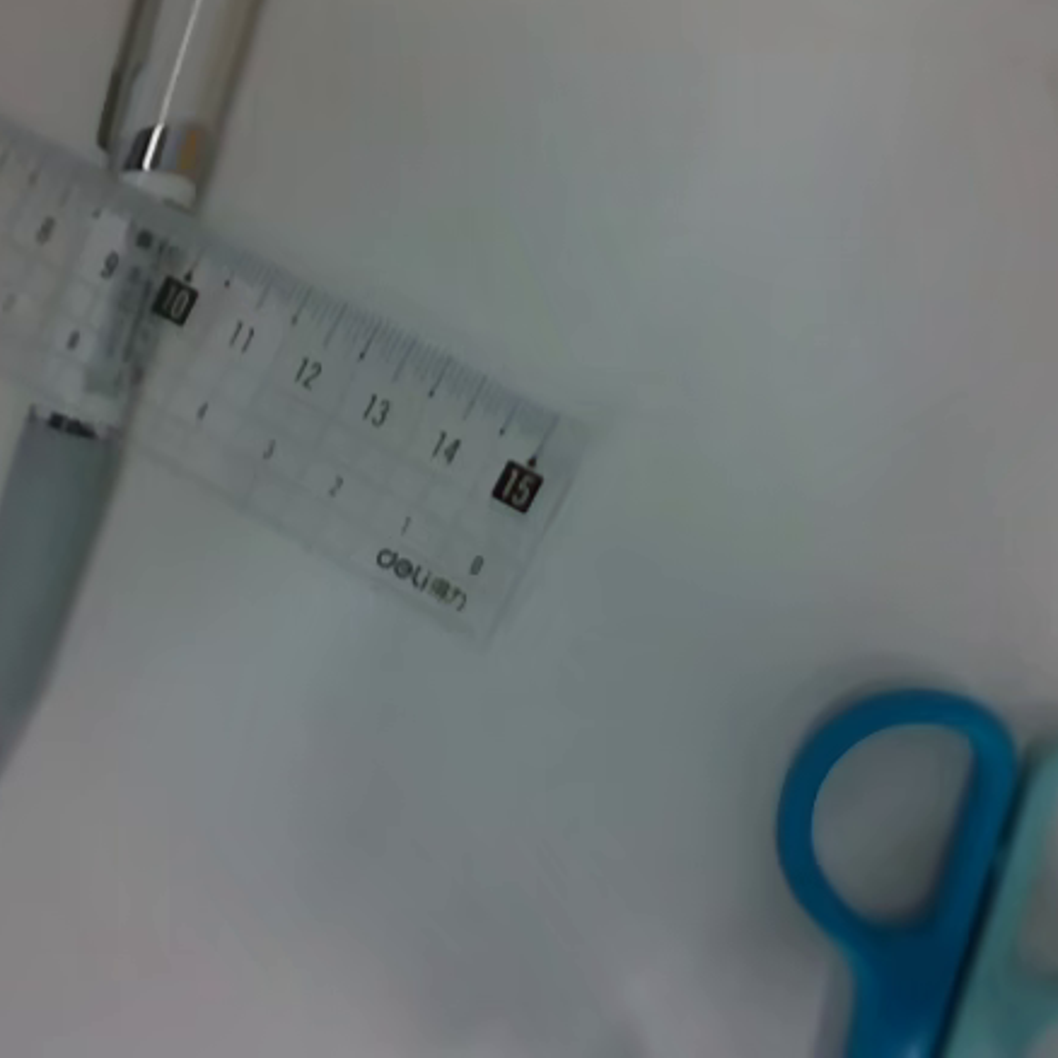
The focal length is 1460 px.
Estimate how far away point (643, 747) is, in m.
0.189
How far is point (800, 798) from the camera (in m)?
0.182
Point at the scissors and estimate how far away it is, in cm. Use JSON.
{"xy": [948, 986], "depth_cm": 18.0}
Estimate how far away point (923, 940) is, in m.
0.181
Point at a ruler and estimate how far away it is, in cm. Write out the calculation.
Pixel: (324, 419)
Endpoints: (58, 405), (165, 210)
Span in the image = √((165 - 58)² + (405 - 210)²) = 222 px
True span ≈ 2.9 cm
Distance from the camera = focal length · true span / span in the image = 1460 · 2.9 / 222 = 19.1 cm
